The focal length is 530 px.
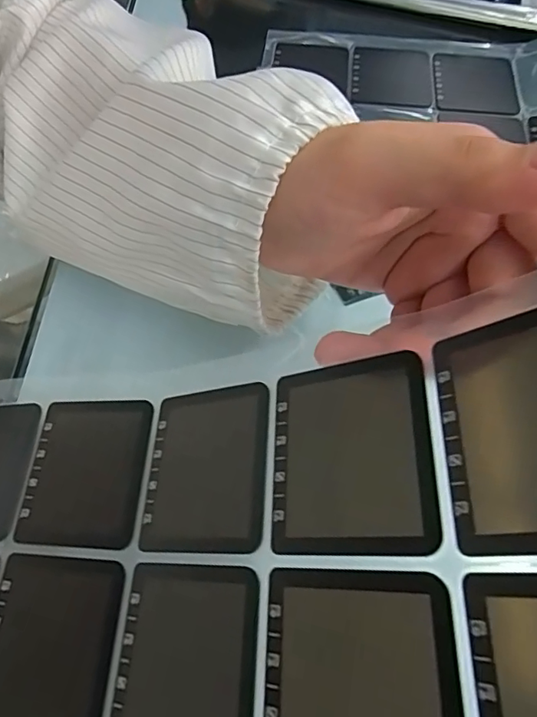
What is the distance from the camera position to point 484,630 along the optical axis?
0.125 meters

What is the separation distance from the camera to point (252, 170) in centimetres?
15.7

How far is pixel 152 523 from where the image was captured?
0.187 m

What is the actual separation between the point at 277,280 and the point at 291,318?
0.026m

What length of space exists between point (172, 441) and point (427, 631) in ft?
0.332

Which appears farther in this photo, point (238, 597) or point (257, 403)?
point (257, 403)

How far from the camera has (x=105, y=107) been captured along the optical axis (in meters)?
0.216

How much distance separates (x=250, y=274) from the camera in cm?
17.7

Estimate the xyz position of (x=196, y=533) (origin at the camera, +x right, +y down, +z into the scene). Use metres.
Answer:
(-0.025, 0.057, 0.177)

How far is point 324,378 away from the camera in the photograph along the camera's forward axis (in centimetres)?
17.4

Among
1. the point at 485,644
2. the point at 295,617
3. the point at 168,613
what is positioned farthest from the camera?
the point at 168,613

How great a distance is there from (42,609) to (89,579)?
0.019 meters

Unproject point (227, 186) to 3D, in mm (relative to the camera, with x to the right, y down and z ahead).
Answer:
(-13, -54, 160)

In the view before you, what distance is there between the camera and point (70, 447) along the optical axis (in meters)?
0.210

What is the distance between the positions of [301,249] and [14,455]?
0.148 meters

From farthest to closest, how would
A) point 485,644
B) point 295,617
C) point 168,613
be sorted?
point 168,613 > point 295,617 > point 485,644

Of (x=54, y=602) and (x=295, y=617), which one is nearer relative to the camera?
(x=295, y=617)

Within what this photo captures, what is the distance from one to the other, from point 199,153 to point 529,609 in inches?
5.70

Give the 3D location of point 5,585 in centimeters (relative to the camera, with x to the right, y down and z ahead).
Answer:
(-9.6, 8.1, 19.0)

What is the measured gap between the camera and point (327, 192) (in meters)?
0.147

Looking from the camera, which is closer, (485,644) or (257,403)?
(485,644)

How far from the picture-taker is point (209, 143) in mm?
160

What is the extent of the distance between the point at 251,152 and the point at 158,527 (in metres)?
0.129
